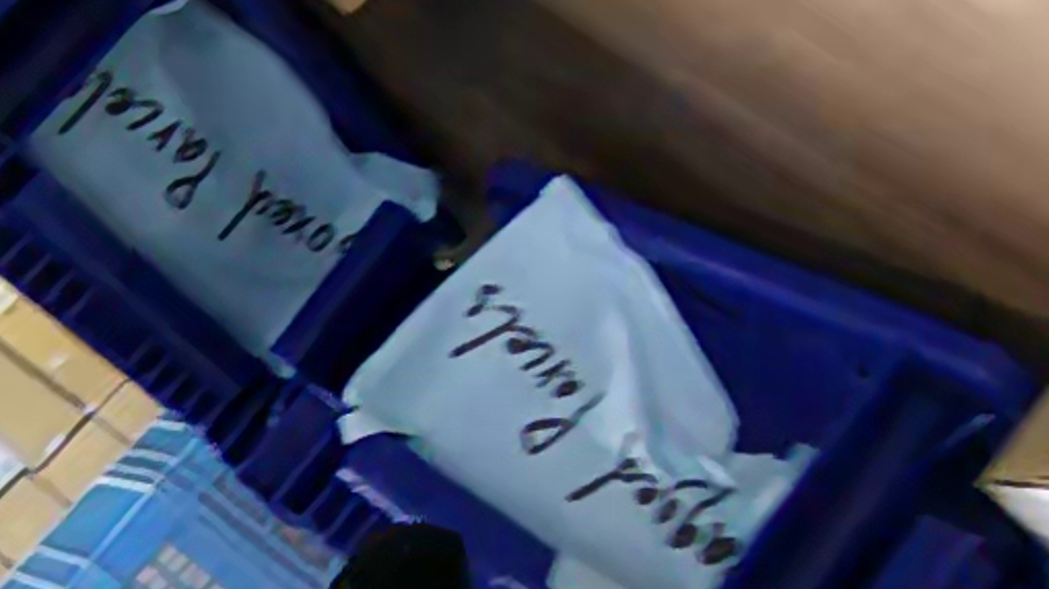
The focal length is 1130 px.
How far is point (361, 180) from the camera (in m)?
0.423
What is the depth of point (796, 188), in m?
0.284
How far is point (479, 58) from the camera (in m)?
0.343
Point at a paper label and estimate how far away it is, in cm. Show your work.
Position in the image: (186, 143)
Endpoints: (154, 262), (306, 89)
Apparent size = √((306 - 154)² + (262 - 89)²) = 230 px
Actual size ≈ 8.2 cm
Depth = focal length × actual size / apparent size = 1130 × 8.2 / 230 = 40.3 cm
